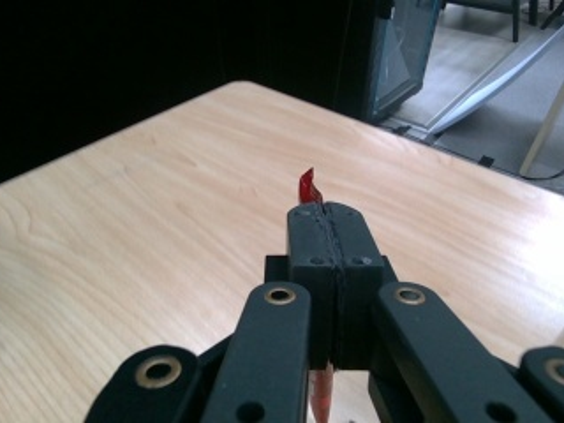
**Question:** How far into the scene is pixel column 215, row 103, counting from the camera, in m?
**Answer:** approximately 0.515 meters

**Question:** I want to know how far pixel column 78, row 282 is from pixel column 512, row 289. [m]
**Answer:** approximately 0.327 meters

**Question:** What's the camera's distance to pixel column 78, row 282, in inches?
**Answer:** approximately 11.6 inches

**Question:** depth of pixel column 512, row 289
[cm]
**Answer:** approximately 28.1 centimeters

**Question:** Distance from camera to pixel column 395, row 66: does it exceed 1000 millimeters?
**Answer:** yes

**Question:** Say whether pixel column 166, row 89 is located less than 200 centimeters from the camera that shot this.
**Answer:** yes

